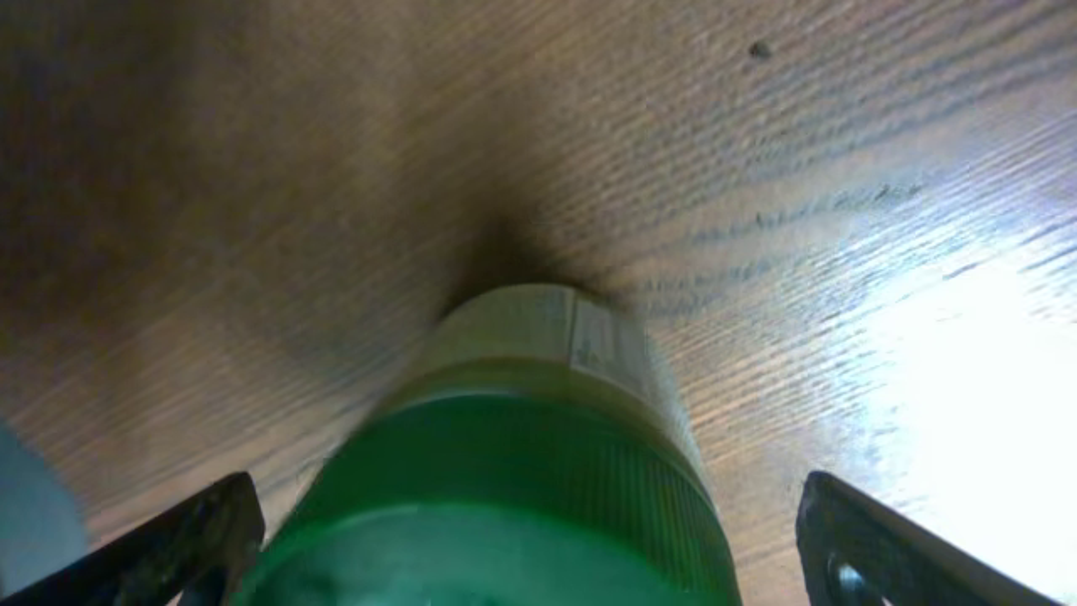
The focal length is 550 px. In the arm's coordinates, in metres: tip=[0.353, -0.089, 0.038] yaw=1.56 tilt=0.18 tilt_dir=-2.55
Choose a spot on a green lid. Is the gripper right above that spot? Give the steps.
Green lid: pixel (504, 489)
Where the gripper would land: (553, 384)
Error right in the image: about 0.001 m
Error up in the image: about 0.026 m (measured parallel to the ground, though from here the point appears below the landing spot)
Image right, in the arm's axes = (cos(yaw), sin(yaw)) = (cos(1.56), sin(1.56)) = (0.011, 1.000)
Image up, in the arm's axes = (-sin(yaw), cos(yaw)) = (-1.000, 0.011)
Move = error right * image right + error up * image up = 0.001 * (0.011, 1.000) + 0.026 * (-1.000, 0.011) = (-0.026, 0.001) m
New position = tip + move = (0.353, -0.089) + (-0.026, 0.001) = (0.327, -0.088) m
Distance to move = sqrt((-0.026)^2 + 0.001^2) = 0.026 m
Lined up (within 0.02 m)? 0.026 >= 0.02, so no
